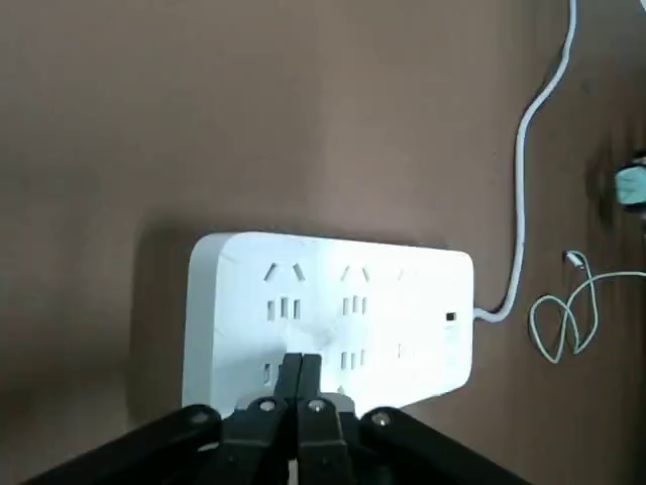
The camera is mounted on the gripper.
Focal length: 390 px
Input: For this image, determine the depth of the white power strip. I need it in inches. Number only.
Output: 8
